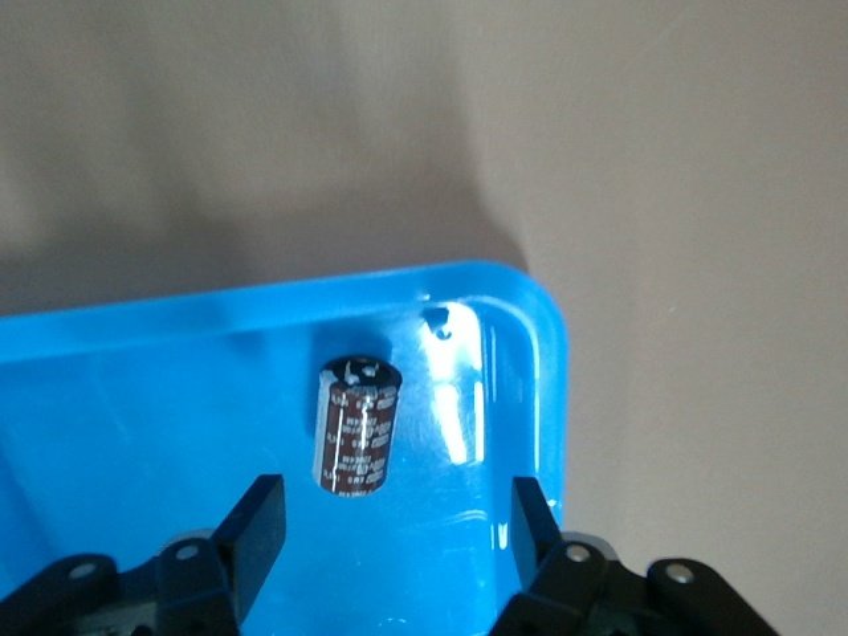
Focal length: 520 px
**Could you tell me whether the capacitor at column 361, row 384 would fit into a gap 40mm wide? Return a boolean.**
true

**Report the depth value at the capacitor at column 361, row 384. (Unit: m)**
0.184m

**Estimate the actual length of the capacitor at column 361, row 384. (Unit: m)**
0.053m

